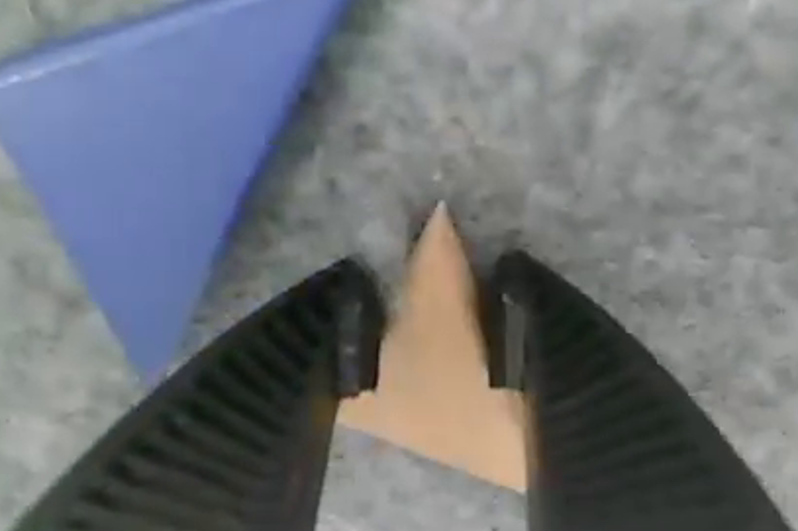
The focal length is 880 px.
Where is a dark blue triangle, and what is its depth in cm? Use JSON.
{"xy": [163, 134], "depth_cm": 10.5}
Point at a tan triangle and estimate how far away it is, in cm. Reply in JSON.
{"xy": [438, 359], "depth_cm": 12.1}
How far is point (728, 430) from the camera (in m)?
0.130
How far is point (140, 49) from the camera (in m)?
0.101
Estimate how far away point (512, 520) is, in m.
0.141
